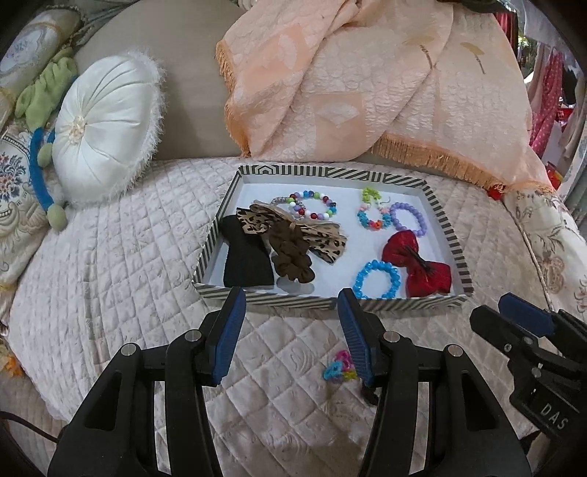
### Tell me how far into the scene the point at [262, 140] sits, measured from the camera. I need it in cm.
That's 41.8 centimeters.

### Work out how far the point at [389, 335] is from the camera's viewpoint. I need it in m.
About 0.075 meters.

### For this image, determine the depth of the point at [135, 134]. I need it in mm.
Looks like 332 millimeters.

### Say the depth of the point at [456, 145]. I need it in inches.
Maybe 14.0 inches.

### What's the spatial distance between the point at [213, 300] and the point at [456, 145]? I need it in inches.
~21.0 inches

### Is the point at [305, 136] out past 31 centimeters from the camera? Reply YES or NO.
YES

